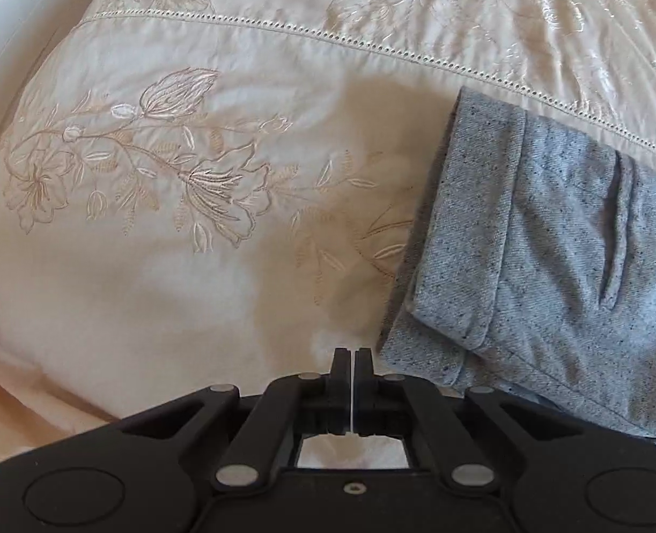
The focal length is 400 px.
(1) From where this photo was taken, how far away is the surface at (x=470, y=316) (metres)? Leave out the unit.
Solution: 0.176
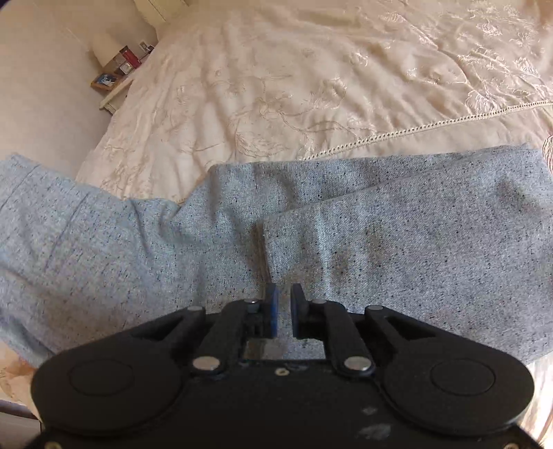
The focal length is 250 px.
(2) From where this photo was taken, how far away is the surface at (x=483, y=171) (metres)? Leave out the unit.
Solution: 0.163
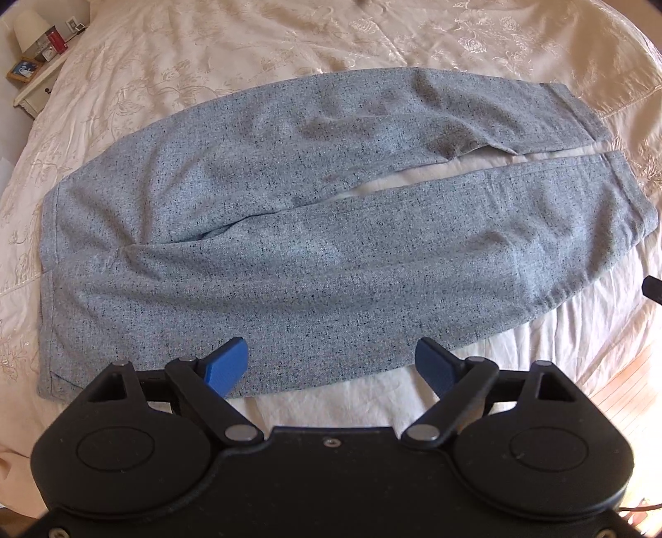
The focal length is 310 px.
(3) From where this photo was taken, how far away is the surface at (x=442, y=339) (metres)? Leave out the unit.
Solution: 0.253
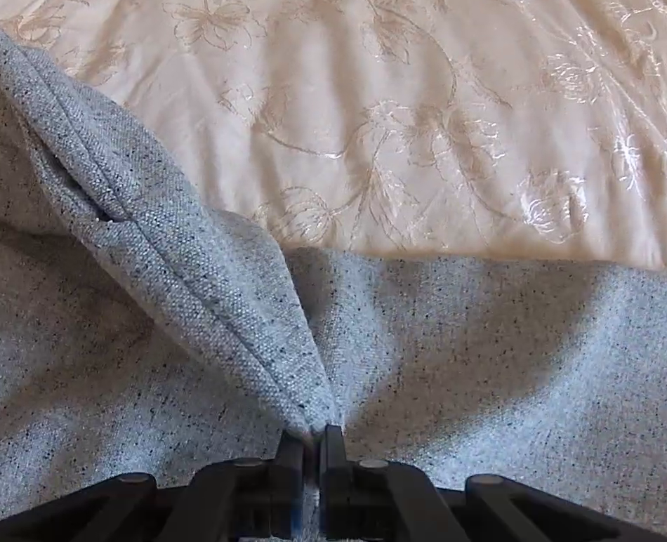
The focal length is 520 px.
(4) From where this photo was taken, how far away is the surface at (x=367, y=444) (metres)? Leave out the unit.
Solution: 0.223
